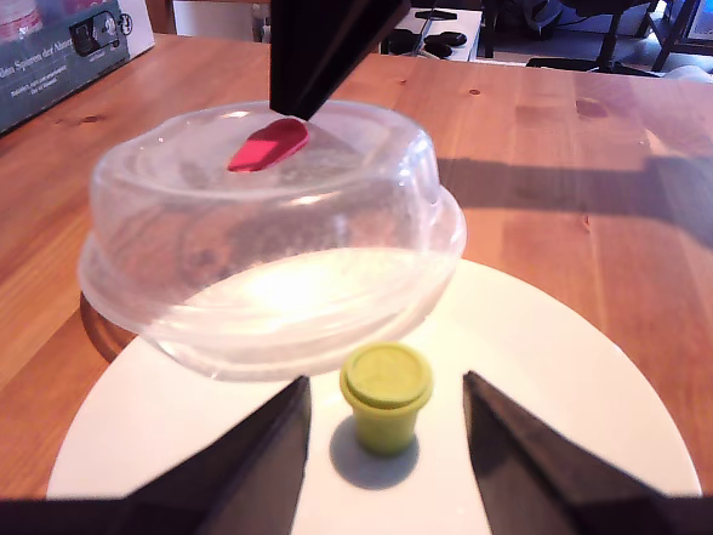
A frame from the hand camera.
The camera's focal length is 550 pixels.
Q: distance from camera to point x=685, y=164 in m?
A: approximately 0.369 m
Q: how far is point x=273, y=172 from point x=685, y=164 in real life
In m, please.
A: approximately 0.288 m
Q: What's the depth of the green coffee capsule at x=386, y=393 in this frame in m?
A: approximately 0.174 m
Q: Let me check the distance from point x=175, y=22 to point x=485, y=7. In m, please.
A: approximately 2.273 m
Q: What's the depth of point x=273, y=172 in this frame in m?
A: approximately 0.251 m
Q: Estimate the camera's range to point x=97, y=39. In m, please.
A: approximately 0.480 m
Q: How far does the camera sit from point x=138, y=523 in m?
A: approximately 0.059 m
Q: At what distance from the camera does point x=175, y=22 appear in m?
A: approximately 0.830 m
